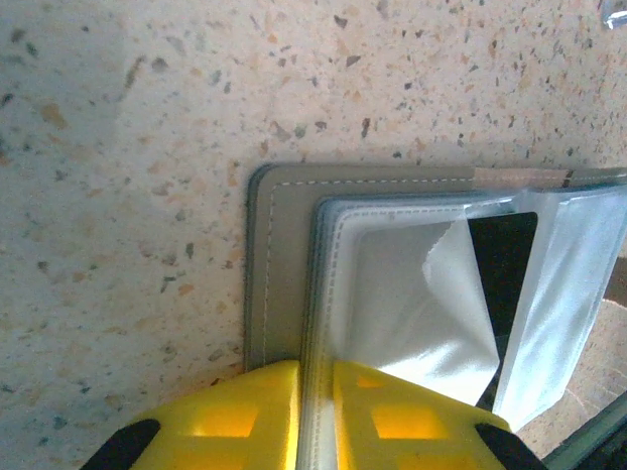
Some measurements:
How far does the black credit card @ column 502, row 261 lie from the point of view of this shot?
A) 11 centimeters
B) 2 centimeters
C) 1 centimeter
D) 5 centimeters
A
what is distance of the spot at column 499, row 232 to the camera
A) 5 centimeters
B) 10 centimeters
B
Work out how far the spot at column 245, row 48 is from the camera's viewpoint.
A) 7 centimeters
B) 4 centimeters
A
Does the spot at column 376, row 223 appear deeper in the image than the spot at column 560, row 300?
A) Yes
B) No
B
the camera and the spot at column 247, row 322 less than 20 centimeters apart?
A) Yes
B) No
A
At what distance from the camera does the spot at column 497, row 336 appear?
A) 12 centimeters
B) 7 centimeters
A
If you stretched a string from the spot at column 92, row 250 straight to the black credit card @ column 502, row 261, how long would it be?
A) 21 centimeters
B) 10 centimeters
B
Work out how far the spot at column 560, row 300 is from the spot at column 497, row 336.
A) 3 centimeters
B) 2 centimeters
A
